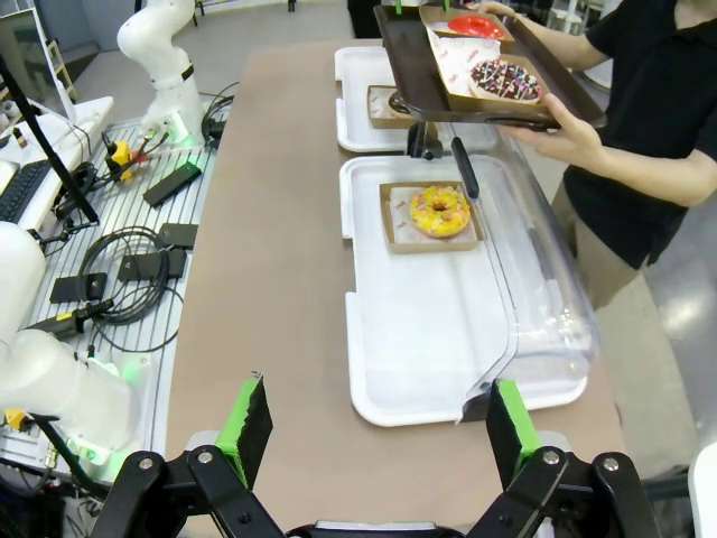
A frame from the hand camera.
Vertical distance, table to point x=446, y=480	0 millimetres
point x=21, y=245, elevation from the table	224 millimetres
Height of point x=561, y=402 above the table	20 millimetres
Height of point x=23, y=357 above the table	115 millimetres
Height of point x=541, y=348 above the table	167 millimetres
